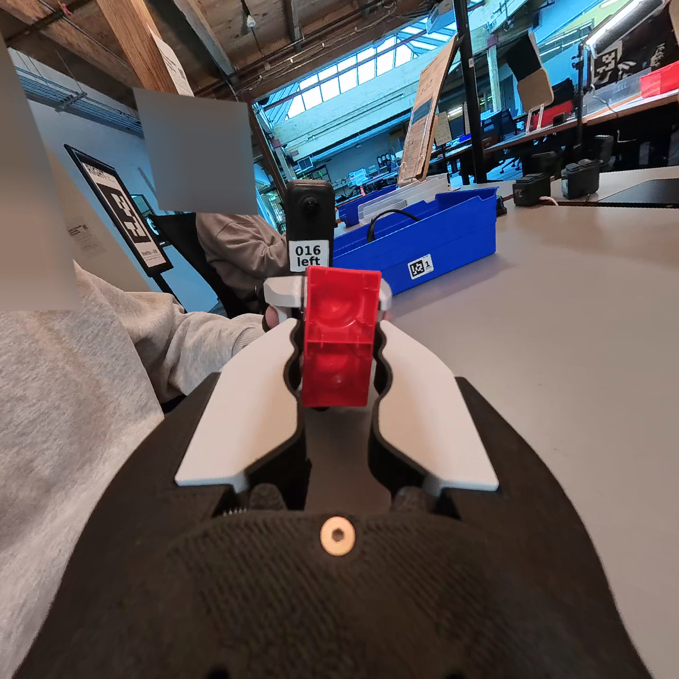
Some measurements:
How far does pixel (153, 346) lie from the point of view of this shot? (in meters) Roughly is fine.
0.36 m, roughly.

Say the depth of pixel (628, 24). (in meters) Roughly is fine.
Somewhere near 1.40 m.

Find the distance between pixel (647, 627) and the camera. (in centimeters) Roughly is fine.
11 cm.

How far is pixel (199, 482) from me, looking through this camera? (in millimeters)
It's about 62 mm away.

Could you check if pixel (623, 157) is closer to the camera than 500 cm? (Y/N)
Y

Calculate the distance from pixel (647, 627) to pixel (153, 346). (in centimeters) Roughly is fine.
Looks like 45 cm.

